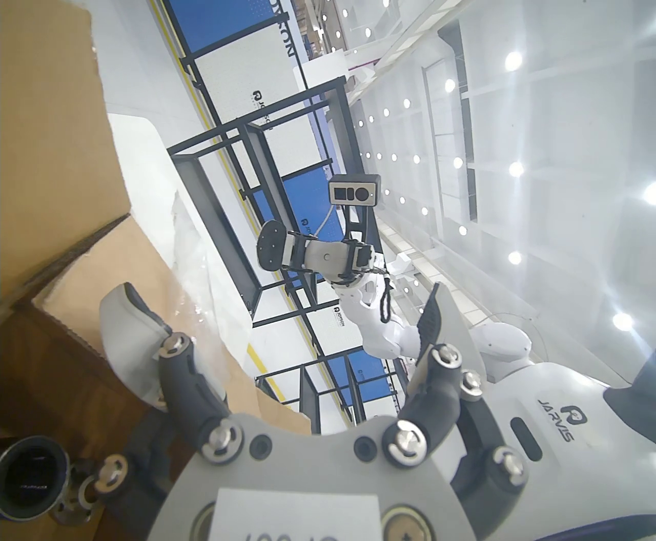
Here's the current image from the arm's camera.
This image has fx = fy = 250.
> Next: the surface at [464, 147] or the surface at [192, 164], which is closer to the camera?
The surface at [192, 164] is nearer the lens.
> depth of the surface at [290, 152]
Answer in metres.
2.76 meters, roughly.
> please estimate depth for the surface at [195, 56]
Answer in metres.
It's about 2.29 meters away.
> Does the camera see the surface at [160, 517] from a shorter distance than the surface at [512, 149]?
Yes.
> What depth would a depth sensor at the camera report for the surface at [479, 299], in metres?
It's about 5.01 meters away.
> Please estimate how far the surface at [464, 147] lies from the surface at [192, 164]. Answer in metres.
About 4.70 meters apart.
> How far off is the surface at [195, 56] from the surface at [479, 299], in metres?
Just about 6.01 meters.
